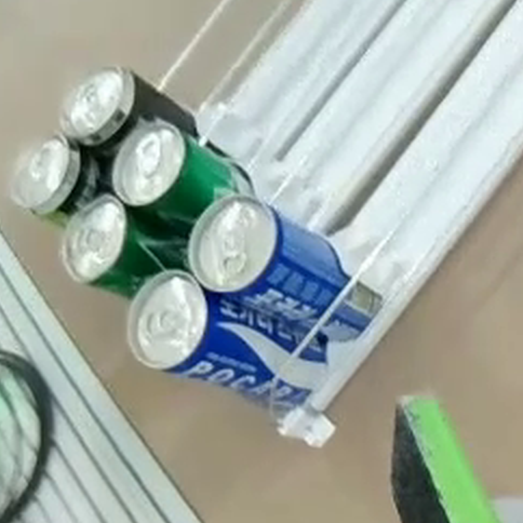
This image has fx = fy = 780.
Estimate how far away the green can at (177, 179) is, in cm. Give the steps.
True size ≈ 4.9 cm
Edges: (153, 219), (199, 146)
Size in the image = √((199 − 153)² + (219 − 146)²) = 86 px
Distance = focal length × true size / size in the image = 780 × 4.9 / 86 = 44.4 cm
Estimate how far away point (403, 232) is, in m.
0.490
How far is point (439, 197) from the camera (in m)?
0.483
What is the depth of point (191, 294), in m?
0.397
